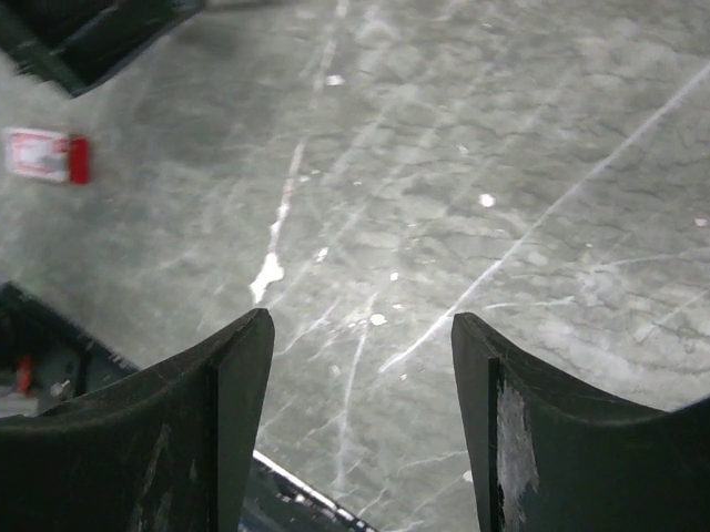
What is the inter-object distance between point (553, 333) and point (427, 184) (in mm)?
103

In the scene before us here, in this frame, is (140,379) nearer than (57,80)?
Yes

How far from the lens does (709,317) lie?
212mm

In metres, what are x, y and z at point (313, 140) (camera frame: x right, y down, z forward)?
(-0.024, -0.075, 0.288)

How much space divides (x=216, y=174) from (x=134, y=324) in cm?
14.4

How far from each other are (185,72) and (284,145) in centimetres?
9.1

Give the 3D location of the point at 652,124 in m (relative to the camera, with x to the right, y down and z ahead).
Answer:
(0.136, -0.064, 0.211)

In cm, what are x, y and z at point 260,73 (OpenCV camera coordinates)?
(-5.8, -11.8, 29.7)

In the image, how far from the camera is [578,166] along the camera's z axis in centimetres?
22.7

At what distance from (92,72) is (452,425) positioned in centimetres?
26.9

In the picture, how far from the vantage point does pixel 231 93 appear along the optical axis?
12.16 inches

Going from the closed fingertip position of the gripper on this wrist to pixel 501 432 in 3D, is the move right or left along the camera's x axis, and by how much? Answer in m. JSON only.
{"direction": "right", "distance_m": 0.026}

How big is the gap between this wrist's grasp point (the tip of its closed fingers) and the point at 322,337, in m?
0.16

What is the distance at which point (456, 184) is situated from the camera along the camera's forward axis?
25.4cm

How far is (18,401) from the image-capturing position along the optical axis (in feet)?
1.47

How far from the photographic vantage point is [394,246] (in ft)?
0.90

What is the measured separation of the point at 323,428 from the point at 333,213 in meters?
0.14

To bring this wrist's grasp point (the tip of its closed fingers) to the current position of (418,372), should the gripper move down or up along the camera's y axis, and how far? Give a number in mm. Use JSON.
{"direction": "down", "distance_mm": 45}

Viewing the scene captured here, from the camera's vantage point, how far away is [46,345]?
0.42 meters

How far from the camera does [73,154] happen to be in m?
0.36

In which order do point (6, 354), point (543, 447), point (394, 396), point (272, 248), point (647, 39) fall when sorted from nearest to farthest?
point (543, 447) < point (647, 39) < point (394, 396) < point (272, 248) < point (6, 354)

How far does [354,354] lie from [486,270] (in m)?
0.10

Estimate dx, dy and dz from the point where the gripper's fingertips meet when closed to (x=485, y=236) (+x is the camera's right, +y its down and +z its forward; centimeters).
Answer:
(6.7, -3.4, 10.3)

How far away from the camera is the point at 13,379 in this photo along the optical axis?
1.424 ft

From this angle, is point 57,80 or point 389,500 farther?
point 389,500

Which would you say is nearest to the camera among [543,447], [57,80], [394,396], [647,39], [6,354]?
[543,447]
